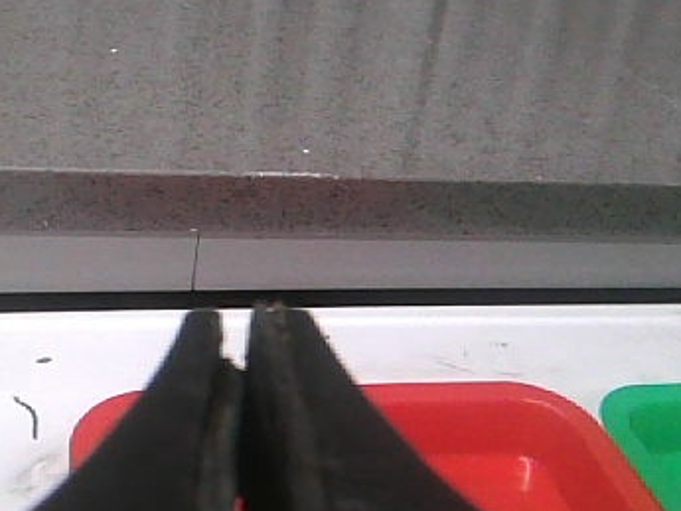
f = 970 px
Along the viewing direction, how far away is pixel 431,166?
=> 0.600 metres
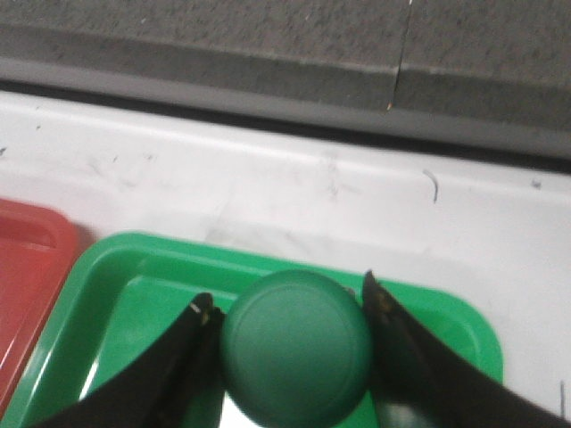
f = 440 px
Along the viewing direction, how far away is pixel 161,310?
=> 0.291 metres
